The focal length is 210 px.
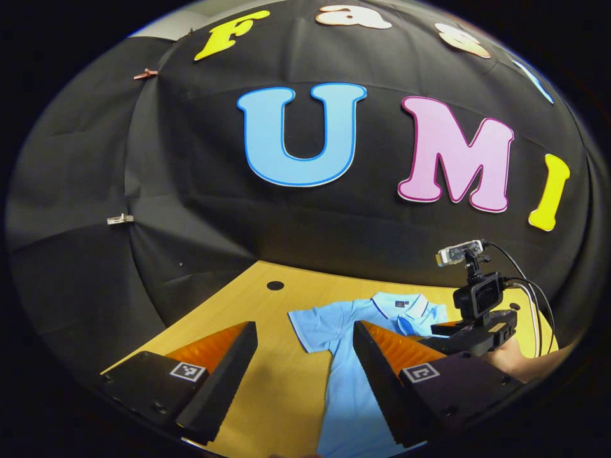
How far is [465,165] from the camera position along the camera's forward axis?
0.355 metres

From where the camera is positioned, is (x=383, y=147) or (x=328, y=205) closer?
(x=383, y=147)

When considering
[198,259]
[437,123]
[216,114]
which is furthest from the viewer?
[198,259]

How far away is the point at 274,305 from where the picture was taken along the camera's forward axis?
0.481 metres

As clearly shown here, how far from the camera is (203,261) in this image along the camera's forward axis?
0.675 m

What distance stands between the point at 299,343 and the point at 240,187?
0.471m

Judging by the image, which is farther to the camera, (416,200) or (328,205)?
(328,205)

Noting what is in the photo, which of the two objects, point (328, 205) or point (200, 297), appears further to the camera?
point (200, 297)

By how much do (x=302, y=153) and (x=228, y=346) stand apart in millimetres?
460

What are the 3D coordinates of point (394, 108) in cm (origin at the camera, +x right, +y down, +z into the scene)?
(20.0, -31.6, 35.9)

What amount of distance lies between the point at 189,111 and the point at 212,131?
154 mm

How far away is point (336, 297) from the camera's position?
523 mm

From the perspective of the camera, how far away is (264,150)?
0.477 m

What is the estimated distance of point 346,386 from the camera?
0.783 feet

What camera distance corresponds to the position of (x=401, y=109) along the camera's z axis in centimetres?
35.4

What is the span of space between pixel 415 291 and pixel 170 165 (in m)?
0.933

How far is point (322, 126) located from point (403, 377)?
49.9 cm

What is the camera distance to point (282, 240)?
61.5 centimetres

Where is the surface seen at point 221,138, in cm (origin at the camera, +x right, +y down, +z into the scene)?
(-23.7, -29.1, 49.4)

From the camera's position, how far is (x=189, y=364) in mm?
66

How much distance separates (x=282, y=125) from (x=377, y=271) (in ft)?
1.727

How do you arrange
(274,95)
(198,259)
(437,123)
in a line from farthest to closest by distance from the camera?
(198,259), (274,95), (437,123)

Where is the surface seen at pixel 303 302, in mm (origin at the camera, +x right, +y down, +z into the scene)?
(-5, 214, 498)
